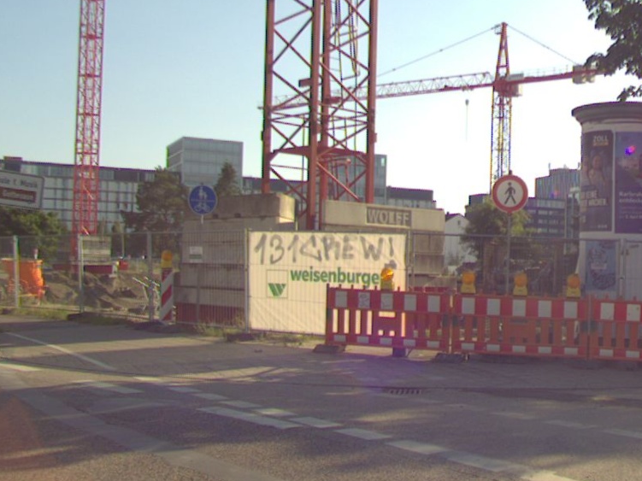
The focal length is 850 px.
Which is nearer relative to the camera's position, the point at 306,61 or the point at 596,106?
the point at 596,106

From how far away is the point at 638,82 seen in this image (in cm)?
1582

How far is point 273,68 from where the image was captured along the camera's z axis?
21.8 metres

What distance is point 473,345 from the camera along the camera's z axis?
1325 centimetres

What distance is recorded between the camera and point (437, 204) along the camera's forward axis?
22.0m

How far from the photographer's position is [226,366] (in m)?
12.3

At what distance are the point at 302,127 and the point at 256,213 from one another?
9.32ft

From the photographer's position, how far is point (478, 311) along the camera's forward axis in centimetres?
1319

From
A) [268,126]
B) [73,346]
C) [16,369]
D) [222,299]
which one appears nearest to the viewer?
[16,369]

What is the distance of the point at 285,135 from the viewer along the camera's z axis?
879 inches

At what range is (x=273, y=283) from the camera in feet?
51.1

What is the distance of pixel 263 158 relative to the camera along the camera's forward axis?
71.7ft

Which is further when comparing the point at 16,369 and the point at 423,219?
the point at 423,219

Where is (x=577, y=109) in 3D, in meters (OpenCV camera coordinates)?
(4.32, -2.15, 13.91)

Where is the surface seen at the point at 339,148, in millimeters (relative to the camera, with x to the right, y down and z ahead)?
(517, -2225, 21398)

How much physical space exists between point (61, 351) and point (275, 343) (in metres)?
3.38

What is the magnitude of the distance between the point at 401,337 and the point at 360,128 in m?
8.81

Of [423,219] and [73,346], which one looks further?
[423,219]

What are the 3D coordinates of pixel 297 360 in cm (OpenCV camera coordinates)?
(-31, 173, 1294)

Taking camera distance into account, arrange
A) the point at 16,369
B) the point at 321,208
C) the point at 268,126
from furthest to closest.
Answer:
the point at 268,126 > the point at 321,208 > the point at 16,369

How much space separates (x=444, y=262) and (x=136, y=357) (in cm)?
942

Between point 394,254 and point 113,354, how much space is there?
15.1 feet

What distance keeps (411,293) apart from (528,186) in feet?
8.22
